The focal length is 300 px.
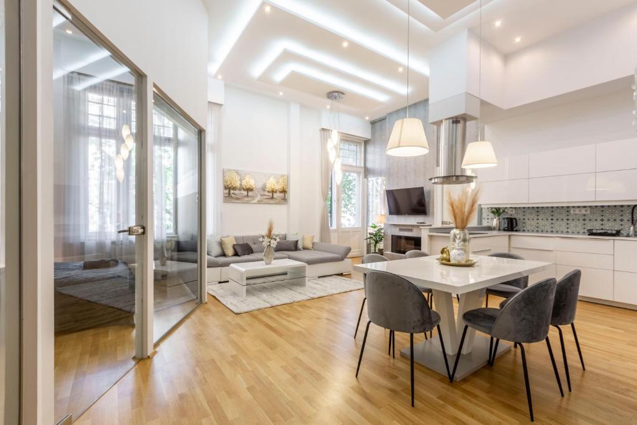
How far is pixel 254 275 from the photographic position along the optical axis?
432 centimetres

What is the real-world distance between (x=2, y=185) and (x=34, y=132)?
267mm

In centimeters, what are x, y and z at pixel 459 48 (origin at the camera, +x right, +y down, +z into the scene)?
(195, -226, 409)

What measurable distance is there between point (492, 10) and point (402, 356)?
4.12 m

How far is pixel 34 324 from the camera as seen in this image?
1.30 metres

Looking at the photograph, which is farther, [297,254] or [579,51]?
[297,254]

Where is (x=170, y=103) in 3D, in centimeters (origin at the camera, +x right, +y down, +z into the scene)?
(-141, -103, 281)

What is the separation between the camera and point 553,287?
70.6 inches

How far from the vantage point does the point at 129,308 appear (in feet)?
7.22

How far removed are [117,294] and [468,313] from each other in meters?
2.50

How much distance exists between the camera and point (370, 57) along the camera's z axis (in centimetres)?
460

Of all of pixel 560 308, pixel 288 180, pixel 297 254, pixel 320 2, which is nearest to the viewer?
pixel 560 308

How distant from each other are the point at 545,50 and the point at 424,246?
324 centimetres

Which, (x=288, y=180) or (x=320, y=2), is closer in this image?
(x=320, y=2)

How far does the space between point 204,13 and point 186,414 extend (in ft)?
13.5

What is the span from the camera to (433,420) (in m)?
1.64

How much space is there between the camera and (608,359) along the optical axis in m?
2.38

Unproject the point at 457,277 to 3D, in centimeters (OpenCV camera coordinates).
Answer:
(95, 44, 201)

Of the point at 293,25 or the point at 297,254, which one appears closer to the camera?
the point at 293,25

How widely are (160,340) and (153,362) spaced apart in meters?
0.40

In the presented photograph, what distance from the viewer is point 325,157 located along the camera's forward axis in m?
7.37

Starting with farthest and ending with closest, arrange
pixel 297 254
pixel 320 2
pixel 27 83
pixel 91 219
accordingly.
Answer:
pixel 297 254 → pixel 320 2 → pixel 91 219 → pixel 27 83

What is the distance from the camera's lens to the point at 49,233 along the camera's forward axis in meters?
1.39
